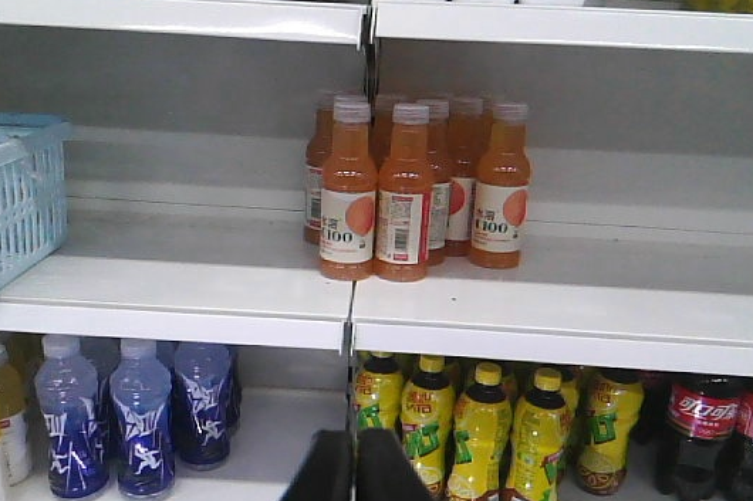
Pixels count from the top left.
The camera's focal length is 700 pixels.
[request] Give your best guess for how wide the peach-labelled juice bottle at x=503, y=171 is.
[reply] approx. 5.7cm
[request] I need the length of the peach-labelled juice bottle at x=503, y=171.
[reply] approx. 19.5cm
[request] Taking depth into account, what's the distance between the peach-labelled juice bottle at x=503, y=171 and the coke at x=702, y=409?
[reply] approx. 38.8cm
